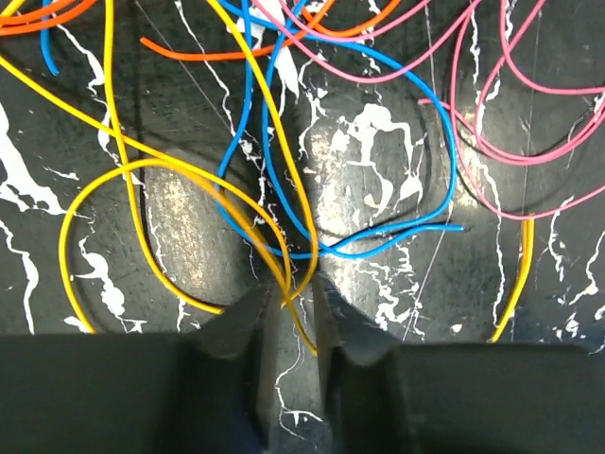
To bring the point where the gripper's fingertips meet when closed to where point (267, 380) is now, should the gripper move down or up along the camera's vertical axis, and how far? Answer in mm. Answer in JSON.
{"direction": "down", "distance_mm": 21}

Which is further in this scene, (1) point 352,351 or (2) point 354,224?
(2) point 354,224

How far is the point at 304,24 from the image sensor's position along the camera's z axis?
4.86 inches

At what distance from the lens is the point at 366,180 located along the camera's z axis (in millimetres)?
143

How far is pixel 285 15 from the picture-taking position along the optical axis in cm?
12.1

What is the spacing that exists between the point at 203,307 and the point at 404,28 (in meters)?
0.130

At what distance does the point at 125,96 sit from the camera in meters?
0.124

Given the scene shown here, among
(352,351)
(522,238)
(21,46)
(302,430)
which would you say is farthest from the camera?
(302,430)

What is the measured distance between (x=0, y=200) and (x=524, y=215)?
0.671ft

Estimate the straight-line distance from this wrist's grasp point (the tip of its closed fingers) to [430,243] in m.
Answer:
0.057

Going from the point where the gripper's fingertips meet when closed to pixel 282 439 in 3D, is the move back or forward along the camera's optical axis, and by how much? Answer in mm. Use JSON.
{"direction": "forward", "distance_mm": 35}

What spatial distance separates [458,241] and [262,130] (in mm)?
93

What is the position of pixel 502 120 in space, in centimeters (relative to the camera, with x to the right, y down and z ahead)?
(7.6, -4.2, 14.0)

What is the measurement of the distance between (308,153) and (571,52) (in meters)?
0.104

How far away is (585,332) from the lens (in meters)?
0.181

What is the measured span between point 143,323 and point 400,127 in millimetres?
131

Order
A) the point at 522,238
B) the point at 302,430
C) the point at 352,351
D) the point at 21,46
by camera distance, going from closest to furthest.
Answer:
1. the point at 352,351
2. the point at 21,46
3. the point at 522,238
4. the point at 302,430

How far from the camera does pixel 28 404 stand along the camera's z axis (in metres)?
0.029

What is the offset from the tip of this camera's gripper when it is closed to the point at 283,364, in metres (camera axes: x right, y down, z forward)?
(-0.008, 0.042, 0.019)

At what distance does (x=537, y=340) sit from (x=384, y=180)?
0.384ft

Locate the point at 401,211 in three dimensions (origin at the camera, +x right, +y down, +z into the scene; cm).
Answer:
(3.9, -0.8, 14.9)

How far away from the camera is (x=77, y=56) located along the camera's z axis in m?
0.119

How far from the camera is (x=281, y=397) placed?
175 millimetres

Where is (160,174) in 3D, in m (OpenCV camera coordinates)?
(-0.052, -0.020, 0.134)

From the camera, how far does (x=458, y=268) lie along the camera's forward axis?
0.161 meters

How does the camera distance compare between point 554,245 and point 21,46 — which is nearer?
point 21,46

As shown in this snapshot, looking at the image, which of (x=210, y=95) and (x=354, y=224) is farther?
(x=354, y=224)
